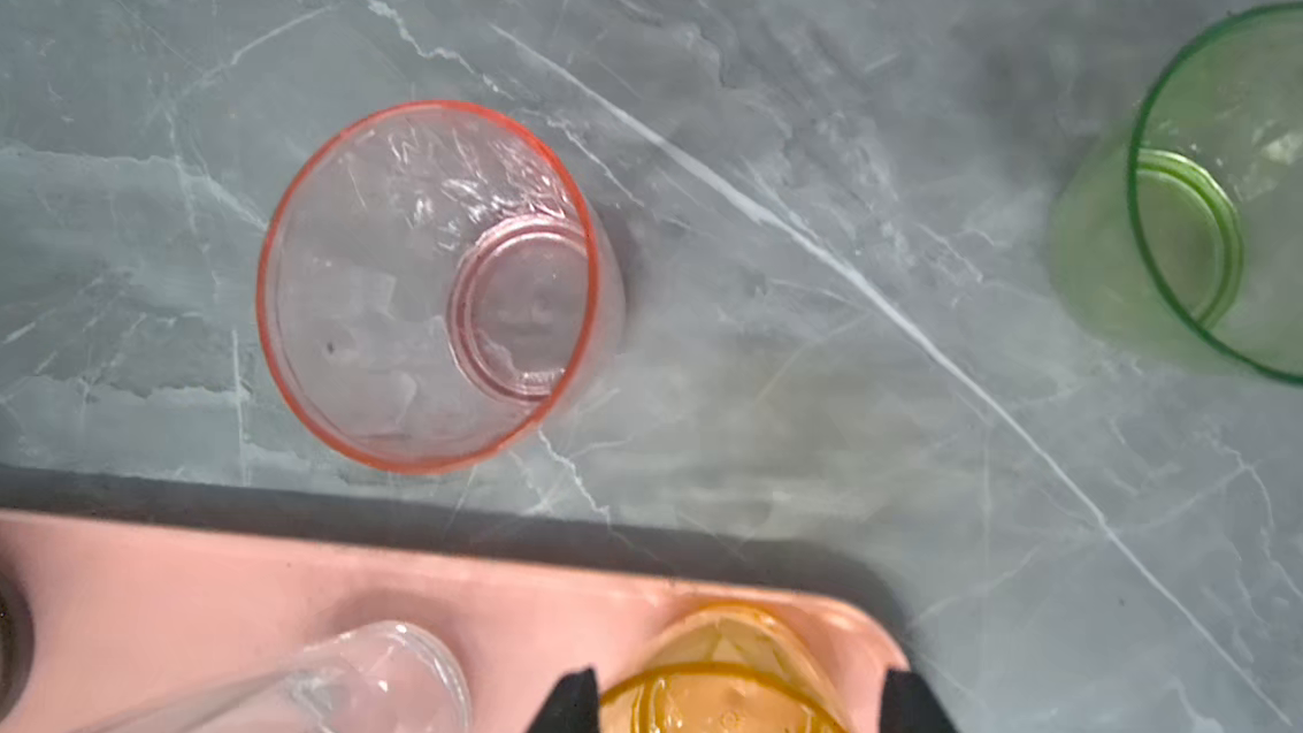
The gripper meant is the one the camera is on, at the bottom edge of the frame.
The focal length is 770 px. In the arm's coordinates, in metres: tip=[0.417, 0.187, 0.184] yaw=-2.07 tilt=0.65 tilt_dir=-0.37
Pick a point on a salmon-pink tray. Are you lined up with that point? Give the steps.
Salmon-pink tray: pixel (163, 612)
Going straight down, the gripper lands at: (769, 521)
Gap right in the picture ≈ -0.209 m
Gap up in the picture ≈ -0.028 m
Picture right, in the arm's axes = (cos(yaw), sin(yaw)) = (cos(-2.07), sin(-2.07)) = (-0.479, -0.878)
Picture up, in the arm's axes = (-sin(yaw), cos(yaw)) = (0.878, -0.479)
Move = gap right × picture right + gap up × picture up = -0.209 × (-0.479, -0.878) + (-0.028) × (0.878, -0.479) = (0.076, 0.197) m
New position = tip + move = (0.417, 0.187) + (0.076, 0.197) = (0.493, 0.384) m
Length of the move = √(0.076² + 0.197²) = 0.211 m
Lined up (within 0.02 m)? 0.211 ≥ 0.02, so no
